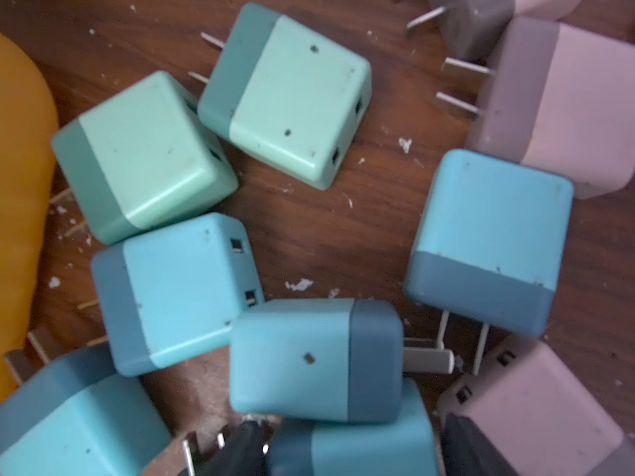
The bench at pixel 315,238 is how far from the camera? 13.9 cm
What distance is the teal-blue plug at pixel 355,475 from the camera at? 8.5 cm
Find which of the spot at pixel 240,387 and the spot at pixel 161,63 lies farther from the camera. the spot at pixel 161,63
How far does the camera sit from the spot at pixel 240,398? 9.6 cm
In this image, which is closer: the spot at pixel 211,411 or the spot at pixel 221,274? the spot at pixel 221,274
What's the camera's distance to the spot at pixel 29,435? 11.8 cm
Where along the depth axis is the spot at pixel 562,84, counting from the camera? 10.4 cm
